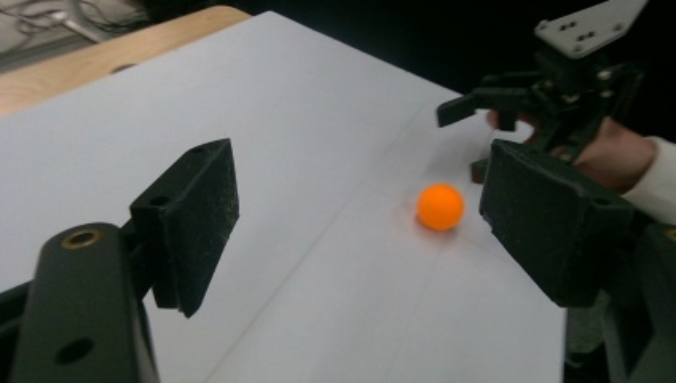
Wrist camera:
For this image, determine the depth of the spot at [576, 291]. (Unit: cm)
8cm

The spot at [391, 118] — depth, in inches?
17in

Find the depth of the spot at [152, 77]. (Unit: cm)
39cm

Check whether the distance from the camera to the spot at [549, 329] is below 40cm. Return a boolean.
true

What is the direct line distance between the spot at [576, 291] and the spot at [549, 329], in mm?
232mm

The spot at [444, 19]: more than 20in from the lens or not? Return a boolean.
true

